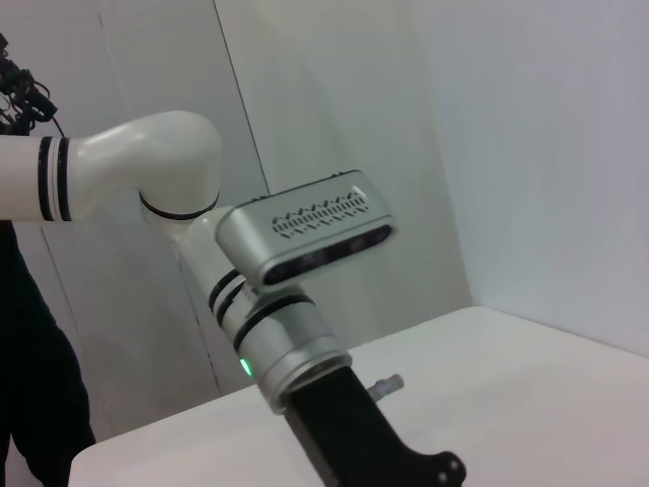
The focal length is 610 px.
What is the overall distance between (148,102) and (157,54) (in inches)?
5.54

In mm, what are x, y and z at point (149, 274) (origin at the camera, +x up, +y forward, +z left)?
(-87, 1837, 541)

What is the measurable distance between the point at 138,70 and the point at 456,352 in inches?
54.89

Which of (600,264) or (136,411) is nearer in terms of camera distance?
(600,264)

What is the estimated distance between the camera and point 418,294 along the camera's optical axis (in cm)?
130.0

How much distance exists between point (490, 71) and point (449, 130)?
0.424 feet

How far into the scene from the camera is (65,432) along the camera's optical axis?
140.9cm

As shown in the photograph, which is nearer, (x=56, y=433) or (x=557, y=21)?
(x=557, y=21)

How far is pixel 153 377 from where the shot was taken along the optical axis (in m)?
1.897

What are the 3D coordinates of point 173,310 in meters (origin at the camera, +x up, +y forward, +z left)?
(-0.200, 1.877, 0.479)

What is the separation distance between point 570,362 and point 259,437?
0.343 meters

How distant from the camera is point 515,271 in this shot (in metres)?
0.804

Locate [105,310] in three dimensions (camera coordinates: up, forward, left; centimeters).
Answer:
(-19.3, 182.0, 66.3)

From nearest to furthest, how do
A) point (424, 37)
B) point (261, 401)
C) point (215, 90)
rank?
point (261, 401) < point (424, 37) < point (215, 90)

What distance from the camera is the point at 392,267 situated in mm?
1373

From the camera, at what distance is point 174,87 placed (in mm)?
1816

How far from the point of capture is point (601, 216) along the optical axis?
63.9cm

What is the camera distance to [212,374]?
1949mm

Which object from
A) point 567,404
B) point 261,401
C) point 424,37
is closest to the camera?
point 567,404

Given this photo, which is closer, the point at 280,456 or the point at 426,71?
the point at 280,456

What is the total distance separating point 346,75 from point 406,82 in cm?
23.2

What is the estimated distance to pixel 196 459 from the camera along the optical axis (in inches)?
25.08

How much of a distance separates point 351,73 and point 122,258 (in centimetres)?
92.5
